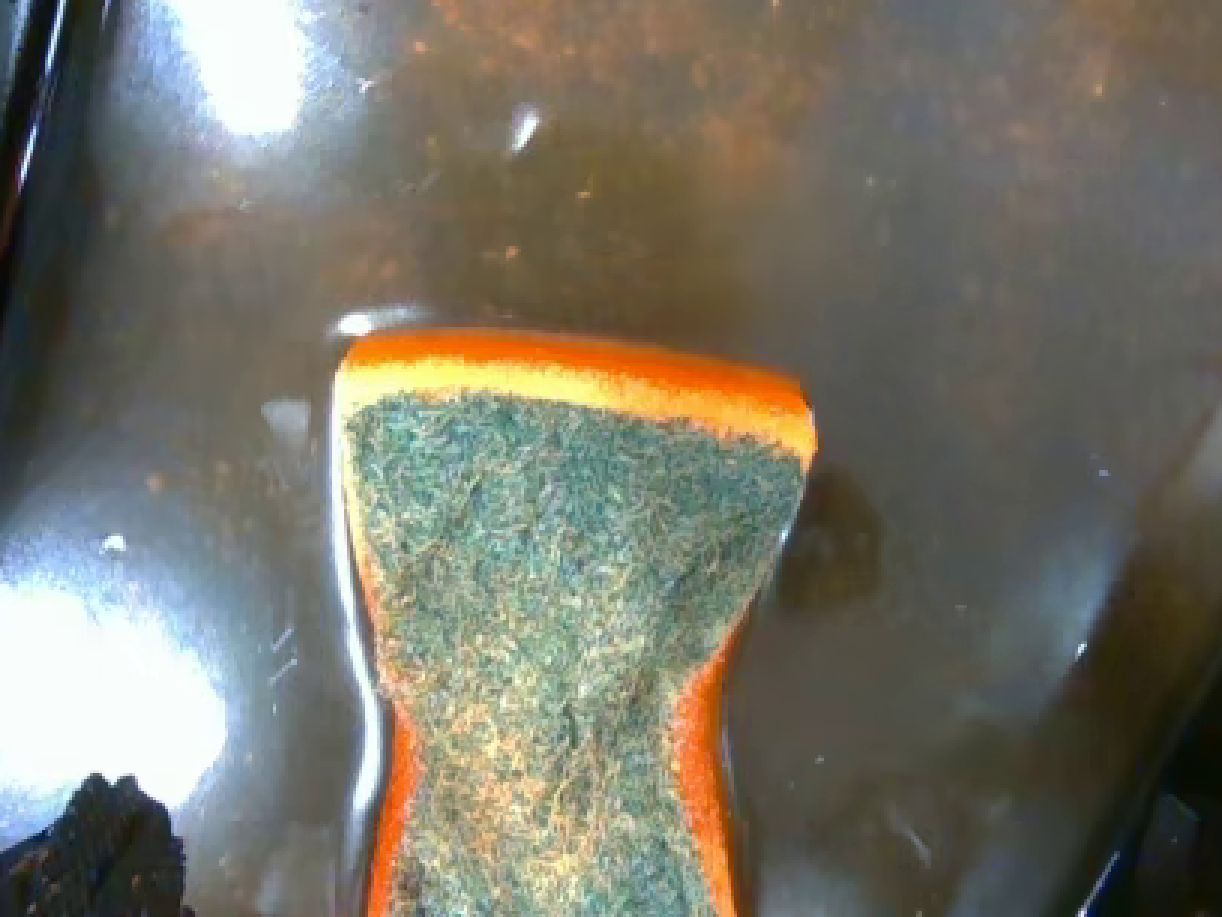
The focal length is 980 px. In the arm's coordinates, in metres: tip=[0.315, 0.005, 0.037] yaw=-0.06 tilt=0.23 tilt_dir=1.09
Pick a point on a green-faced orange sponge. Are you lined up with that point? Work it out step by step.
Green-faced orange sponge: at (552, 678)
Going straight down, the gripper lands at: (635, 709)
Gap right in the image ≈ -0.010 m
Gap up in the image ≈ 0.004 m
Image right, in the arm's axes = (cos(yaw), sin(yaw)) = (cos(-0.06), sin(-0.06)) = (0.998, -0.060)
Image up, in the arm's axes = (-sin(yaw), cos(yaw)) = (0.060, 0.998)
Move = gap right · image right + gap up · image up = -0.010 · (0.998, -0.060) + 0.004 · (0.060, 0.998) = (-0.010, 0.005) m
Goal = tip + move = (0.315, 0.005) + (-0.010, 0.005) = (0.305, 0.010) m
Length of the move = √((-0.010)² + 0.005²) = 0.011 m
Lined up (within 0.02 m)? 0.011 < 0.02, so yes
